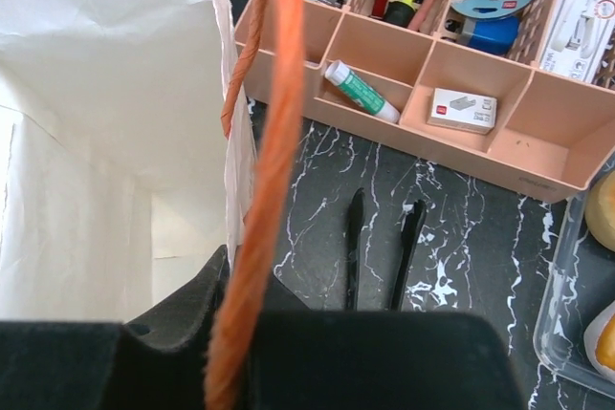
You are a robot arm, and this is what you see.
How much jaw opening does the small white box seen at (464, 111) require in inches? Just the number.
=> 1.3
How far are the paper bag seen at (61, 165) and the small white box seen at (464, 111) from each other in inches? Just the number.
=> 13.1
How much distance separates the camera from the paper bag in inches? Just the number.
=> 8.6
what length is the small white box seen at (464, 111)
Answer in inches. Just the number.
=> 2.2
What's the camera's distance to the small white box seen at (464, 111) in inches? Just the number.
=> 14.6
